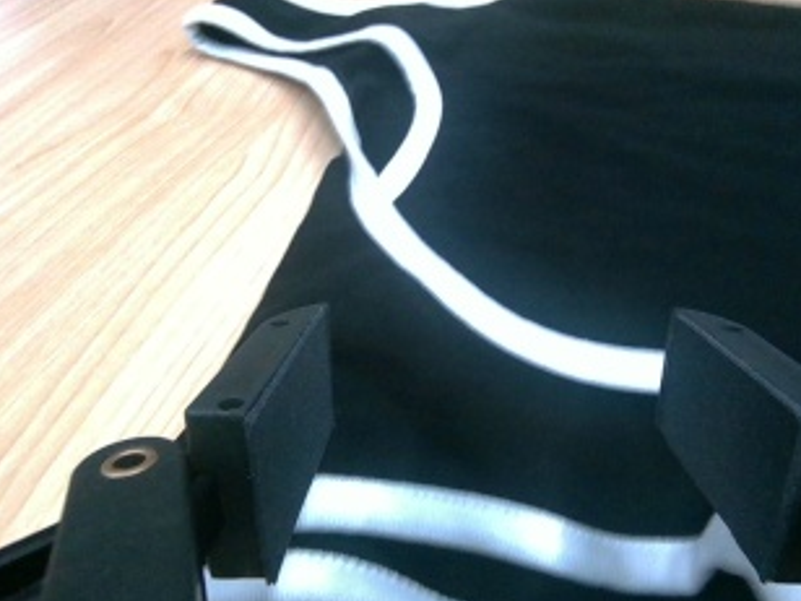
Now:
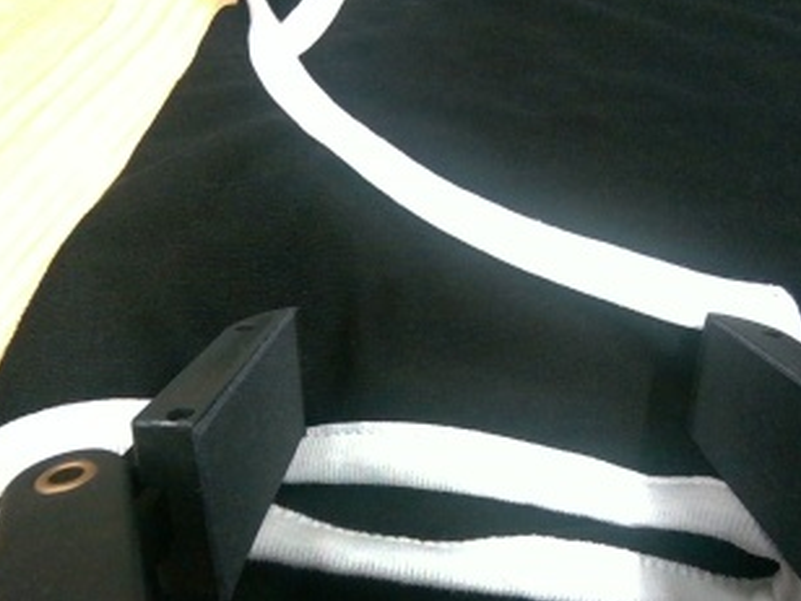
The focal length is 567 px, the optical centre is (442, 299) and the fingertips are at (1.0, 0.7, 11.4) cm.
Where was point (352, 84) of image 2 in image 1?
[436, 223]
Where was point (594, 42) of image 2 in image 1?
[644, 180]
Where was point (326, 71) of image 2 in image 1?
[415, 213]
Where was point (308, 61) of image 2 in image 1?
[400, 205]
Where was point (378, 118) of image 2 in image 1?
[456, 252]
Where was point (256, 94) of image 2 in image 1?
[357, 235]
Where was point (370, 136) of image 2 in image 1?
[448, 268]
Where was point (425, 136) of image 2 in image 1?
[495, 267]
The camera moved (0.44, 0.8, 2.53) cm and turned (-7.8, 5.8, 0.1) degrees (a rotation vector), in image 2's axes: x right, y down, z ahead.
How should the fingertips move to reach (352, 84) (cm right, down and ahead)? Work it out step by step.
In image 1: (436, 223)
Lens distortion: small
With the camera's turn undone = (436, 223) rotated by (7.8, -5.8, -0.1) degrees = (377, 142)
Shift in y = 142 − 84 = 58 px
Pixels from centre = 142 − 299 = -157 px
Depth = (focal length × move down − pixels from centre × move ahead) / shift = (567 × 0.8 − (-157) × 2.53) / 58 = (453.6 − (-397.21)) / 58 = 850.81 / 58 = 14.7 cm
Right of the camera = (x − centre x) × depth / focal length = (352 − 442) × 14.7 / 567 = -2.3 cm
Down from the camera = (y − centre y) × depth / focal length = (84 − 299) × 14.7 / 567 = -5.6 cm
From the fingertips = (right, down, depth) − fingertips = (-2.3, -5.6, 14.7) − (1.0, 0.7, 11.4) = (-3.3, -6.3, 3.3) cm
Between the fingers? no
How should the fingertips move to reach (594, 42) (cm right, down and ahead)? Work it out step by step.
In image 1: (644, 180)
Lens distortion: small
With the camera's turn undone = (644, 180) rotated by (7.8, -5.8, -0.1) degrees = (587, 101)
Shift in y = 101 − 42 = 59 px
Pixels from centre = 101 − 299 = -198 px
Depth = (focal length × move down − pixels from centre × move ahead) / shift = (567 × 0.8 − (-198) × 2.53) / 59 = (453.6 − (-500.94)) / 59 = 954.54 / 59 = 16.2 cm
Right of the camera = (x − centre x) × depth / focal length = (594 − 442) × 16.2 / 567 = 4.3 cm
Down from the camera = (y − centre y) × depth / focal length = (42 − 299) × 16.2 / 567 = -7.3 cm
From the fingertips = (right, down, depth) − fingertips = (4.3, -7.3, 16.2) − (1.0, 0.7, 11.4) = (3.3, -8.0, 4.8) cm
Between the fingers? no
